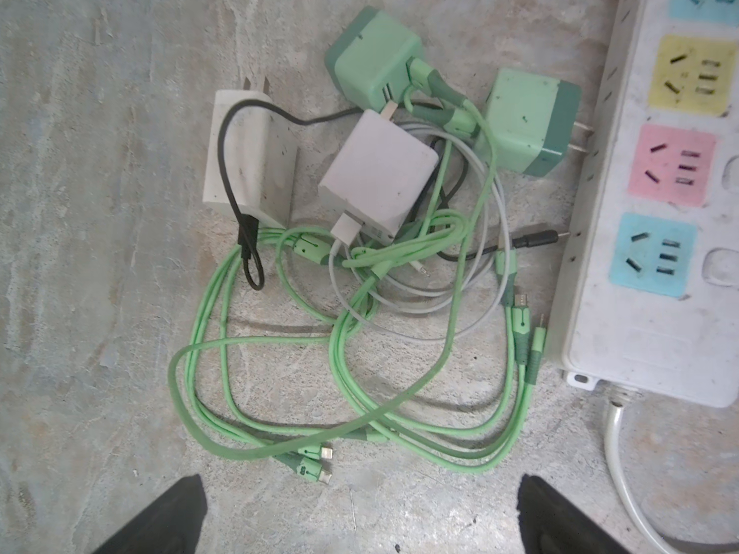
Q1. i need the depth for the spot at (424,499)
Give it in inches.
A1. 7.8 in

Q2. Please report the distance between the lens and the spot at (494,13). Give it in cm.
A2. 22.2 cm

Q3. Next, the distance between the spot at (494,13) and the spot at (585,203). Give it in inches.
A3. 5.0 in

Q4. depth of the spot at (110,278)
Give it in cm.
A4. 23.9 cm

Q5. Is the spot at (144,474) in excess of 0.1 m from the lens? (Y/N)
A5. Y

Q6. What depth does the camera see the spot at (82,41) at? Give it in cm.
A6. 26.1 cm

